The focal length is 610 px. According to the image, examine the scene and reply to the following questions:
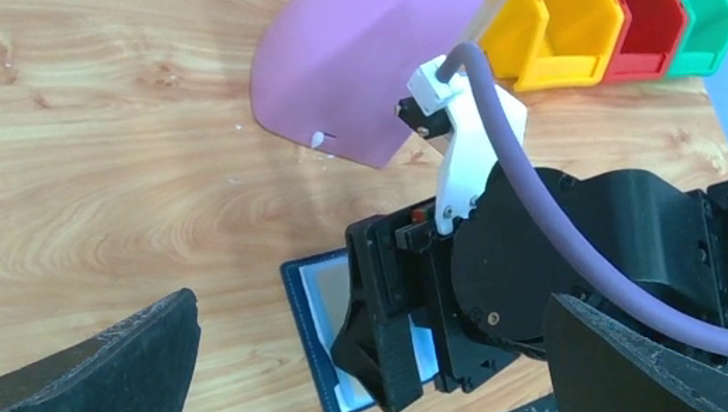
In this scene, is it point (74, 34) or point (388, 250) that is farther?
point (74, 34)

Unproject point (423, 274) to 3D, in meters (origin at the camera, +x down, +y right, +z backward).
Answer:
(0.032, 0.028, -0.286)

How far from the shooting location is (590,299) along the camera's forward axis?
6.61 inches

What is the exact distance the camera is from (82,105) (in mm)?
361

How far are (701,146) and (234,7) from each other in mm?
573

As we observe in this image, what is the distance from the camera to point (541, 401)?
0.46 m

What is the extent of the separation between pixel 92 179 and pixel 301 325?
5.83 inches

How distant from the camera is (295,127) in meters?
0.41

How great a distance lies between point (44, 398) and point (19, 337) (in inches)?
10.18

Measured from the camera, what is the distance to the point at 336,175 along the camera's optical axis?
1.428 feet

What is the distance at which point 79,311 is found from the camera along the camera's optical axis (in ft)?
1.05

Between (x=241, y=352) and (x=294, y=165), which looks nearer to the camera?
(x=241, y=352)

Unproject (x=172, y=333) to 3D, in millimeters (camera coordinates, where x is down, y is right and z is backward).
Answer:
(27, -41, -130)

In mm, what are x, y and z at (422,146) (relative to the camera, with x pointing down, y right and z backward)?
(-47, 47, -487)

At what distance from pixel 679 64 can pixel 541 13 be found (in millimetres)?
280

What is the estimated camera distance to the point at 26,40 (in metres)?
0.36

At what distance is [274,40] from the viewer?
1.329ft

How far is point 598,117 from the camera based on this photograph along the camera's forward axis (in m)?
0.63

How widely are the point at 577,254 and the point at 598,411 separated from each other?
0.05 metres

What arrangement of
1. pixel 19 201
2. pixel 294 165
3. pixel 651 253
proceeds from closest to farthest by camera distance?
pixel 651 253 < pixel 19 201 < pixel 294 165

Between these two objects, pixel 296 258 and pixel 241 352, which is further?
pixel 296 258

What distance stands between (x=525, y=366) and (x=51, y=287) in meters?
0.33

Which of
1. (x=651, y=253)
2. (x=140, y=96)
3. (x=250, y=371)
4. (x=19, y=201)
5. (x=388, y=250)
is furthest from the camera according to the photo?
(x=140, y=96)
